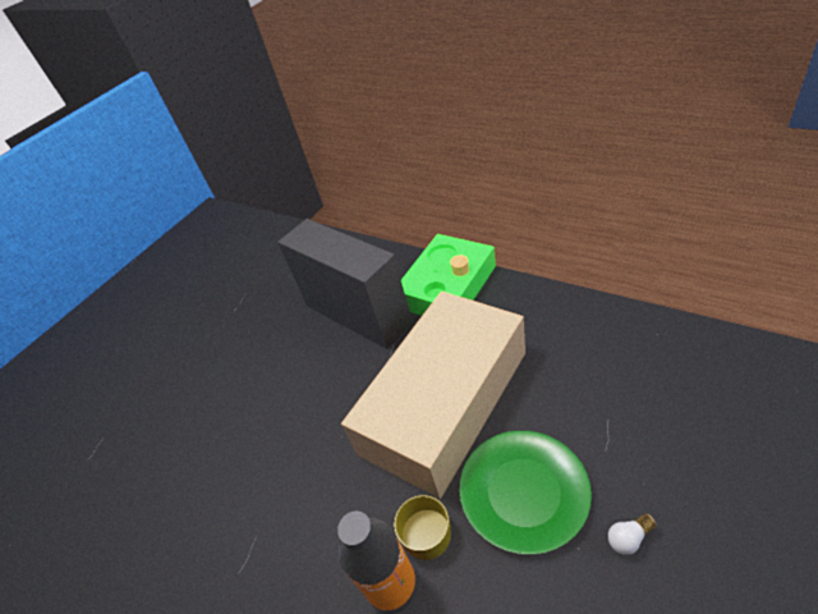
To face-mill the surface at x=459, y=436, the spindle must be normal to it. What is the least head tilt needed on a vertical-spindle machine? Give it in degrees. 90
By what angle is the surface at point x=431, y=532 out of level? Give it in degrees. 0
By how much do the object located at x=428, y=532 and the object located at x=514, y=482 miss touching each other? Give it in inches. 0.8
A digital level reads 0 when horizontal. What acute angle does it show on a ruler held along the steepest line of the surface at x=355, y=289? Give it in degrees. 90
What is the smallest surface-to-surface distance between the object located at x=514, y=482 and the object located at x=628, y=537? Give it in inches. 1.0
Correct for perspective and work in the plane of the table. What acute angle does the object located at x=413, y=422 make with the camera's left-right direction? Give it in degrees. 57
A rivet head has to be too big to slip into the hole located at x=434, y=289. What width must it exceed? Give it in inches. 1.4
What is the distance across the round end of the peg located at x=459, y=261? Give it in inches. 1.1
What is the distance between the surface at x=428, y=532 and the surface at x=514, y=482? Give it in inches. 4.6
